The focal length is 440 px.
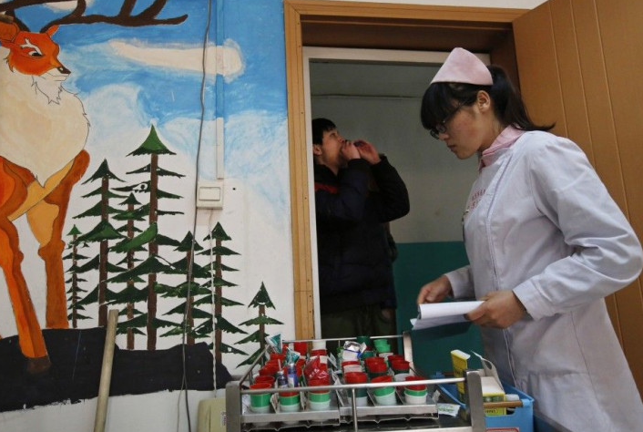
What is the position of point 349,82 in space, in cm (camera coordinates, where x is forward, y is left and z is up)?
(268, -17, 82)

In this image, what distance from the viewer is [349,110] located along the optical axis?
9.57 ft

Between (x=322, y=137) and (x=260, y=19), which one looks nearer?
(x=260, y=19)

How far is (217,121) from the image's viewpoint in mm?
1308

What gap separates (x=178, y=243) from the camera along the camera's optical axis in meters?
1.25

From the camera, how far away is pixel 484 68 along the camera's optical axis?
100cm

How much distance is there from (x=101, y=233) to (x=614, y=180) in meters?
1.42

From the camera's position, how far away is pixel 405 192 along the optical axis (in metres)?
1.71

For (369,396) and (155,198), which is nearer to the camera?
(369,396)

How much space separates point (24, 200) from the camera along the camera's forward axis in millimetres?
1227

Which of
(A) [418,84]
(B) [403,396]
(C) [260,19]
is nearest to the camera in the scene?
(B) [403,396]

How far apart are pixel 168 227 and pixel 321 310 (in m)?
0.58

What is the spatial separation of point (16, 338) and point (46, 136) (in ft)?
1.86

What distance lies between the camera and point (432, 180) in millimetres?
2914

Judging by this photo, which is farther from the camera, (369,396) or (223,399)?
(223,399)

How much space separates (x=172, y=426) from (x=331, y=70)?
6.45 ft

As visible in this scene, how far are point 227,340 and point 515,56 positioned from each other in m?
1.35

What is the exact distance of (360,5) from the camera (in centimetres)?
144

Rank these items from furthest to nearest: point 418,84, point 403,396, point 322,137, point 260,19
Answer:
point 418,84 → point 322,137 → point 260,19 → point 403,396

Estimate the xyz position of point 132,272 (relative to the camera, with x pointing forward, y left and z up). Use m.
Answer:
(1.24, 0.53, -0.16)

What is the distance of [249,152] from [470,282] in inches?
28.7

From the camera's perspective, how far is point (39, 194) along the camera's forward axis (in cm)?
123

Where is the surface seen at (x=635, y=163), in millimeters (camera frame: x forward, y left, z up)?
(1125, -808, 135)
